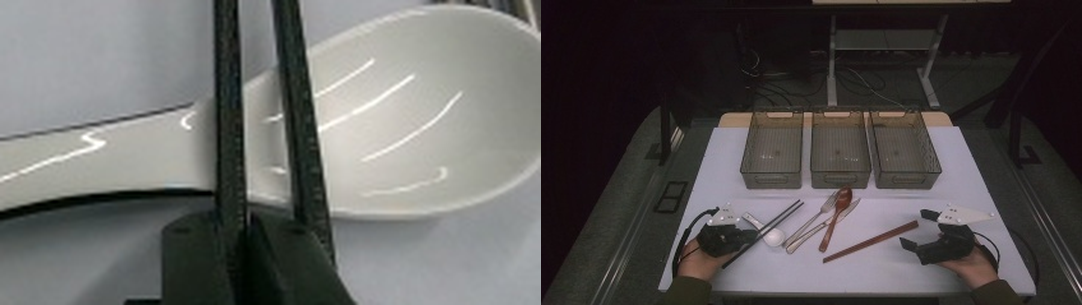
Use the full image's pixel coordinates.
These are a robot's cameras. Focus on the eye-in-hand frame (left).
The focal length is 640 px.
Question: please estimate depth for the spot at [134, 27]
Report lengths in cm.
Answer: 14.3 centimeters or so.

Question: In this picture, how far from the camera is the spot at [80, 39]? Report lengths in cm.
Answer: 13.9 centimeters.

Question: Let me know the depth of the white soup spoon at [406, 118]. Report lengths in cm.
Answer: That's 13.1 centimeters.

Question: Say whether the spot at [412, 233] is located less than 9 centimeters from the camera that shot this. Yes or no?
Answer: no

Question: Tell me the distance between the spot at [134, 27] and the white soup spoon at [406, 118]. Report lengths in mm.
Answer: Close to 62 millimeters.

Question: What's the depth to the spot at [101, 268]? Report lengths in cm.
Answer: 11.2 centimeters.

